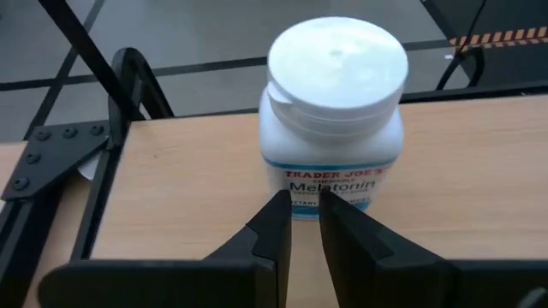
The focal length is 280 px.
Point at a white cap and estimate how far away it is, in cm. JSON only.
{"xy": [337, 59], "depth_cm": 7.5}
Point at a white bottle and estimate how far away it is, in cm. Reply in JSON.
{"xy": [331, 129], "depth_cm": 7.5}
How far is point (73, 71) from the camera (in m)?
1.598
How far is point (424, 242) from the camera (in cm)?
12.8
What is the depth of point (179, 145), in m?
0.165
